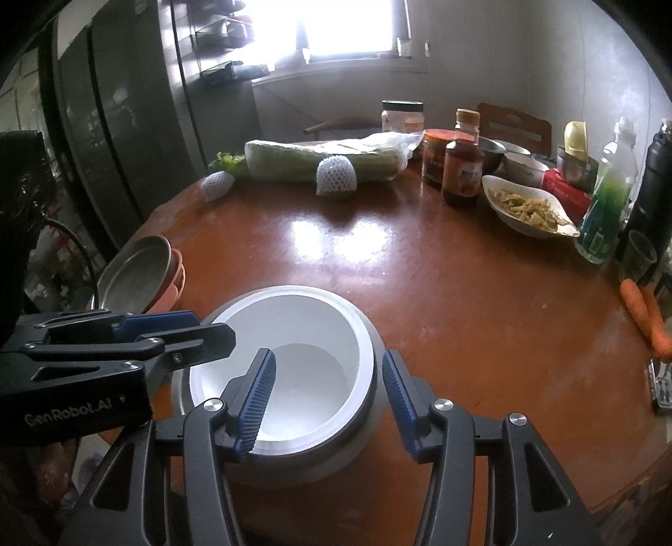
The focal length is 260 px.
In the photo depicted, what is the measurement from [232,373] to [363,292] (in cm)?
14.5

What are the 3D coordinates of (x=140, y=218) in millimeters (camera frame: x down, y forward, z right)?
(-350, 1025, -973)

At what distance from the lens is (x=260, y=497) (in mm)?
129

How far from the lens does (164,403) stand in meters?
0.177

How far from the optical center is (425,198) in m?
0.377

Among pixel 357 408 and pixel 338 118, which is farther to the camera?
pixel 338 118

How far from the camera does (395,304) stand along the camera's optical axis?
237 millimetres

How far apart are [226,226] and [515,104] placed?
4.940 ft

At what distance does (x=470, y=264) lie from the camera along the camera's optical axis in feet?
0.868

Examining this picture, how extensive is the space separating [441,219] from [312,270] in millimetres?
199

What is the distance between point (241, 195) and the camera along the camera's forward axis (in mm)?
449

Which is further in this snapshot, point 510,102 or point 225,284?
point 510,102

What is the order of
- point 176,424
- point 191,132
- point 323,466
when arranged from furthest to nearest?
point 191,132
point 323,466
point 176,424

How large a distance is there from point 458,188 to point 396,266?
0.599 ft

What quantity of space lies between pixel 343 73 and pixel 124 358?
144.8 centimetres

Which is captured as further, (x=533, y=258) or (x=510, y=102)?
(x=510, y=102)

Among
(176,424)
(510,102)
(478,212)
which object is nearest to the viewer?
(176,424)

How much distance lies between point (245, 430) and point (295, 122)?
58.65 inches

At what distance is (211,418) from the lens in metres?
0.067

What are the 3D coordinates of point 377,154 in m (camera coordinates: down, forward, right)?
(-0.208, 0.365, 0.072)

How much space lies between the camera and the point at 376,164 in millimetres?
371

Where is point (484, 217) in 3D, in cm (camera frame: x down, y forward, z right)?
(-10.5, 33.3, 23.1)

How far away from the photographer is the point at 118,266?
0.262 meters
